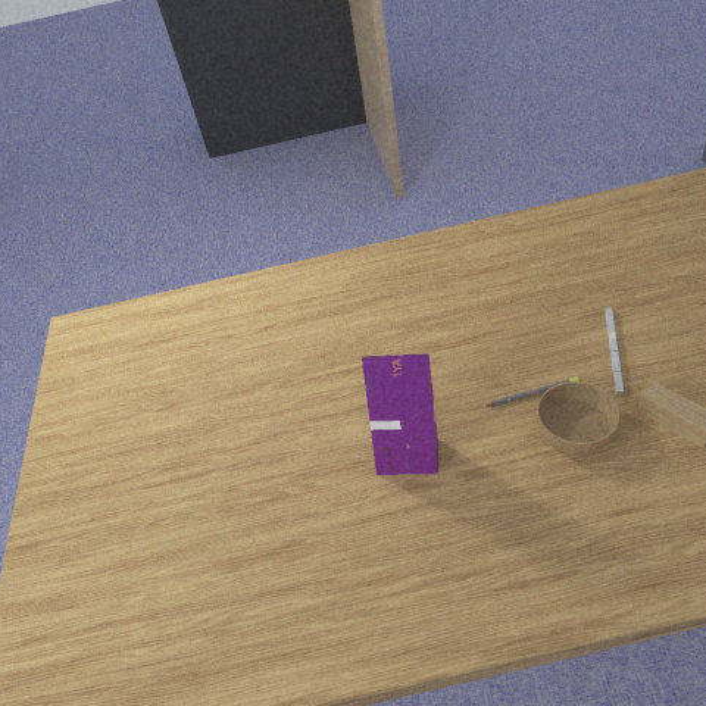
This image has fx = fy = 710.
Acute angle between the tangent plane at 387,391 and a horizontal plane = 72 degrees
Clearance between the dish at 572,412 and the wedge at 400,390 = 12.1 cm
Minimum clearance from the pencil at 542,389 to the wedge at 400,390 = 7.6 cm
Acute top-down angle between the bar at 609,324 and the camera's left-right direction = 82 degrees
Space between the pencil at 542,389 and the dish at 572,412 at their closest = 2.0 cm
